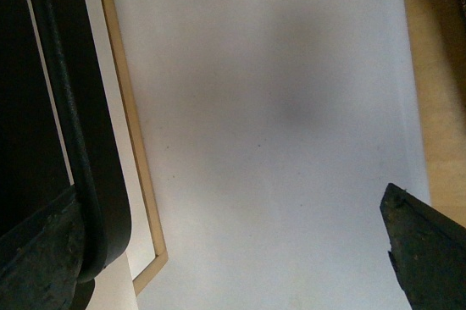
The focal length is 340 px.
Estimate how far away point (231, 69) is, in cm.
26.1
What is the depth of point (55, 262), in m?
0.08
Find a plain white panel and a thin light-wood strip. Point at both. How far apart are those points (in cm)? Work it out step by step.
Plain white panel: at (257, 91), depth ≈ 25.5 cm
Thin light-wood strip: at (126, 91), depth ≈ 29.3 cm
Gap in the image plane ≈ 10.8 cm
Depth gap = 29.3 − 25.5 = 3.8 cm
Straight-line distance = √(gap in the image plane² + depth gap²) = √(10.8² + 3.8²) = 11.4 cm
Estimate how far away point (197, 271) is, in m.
0.30
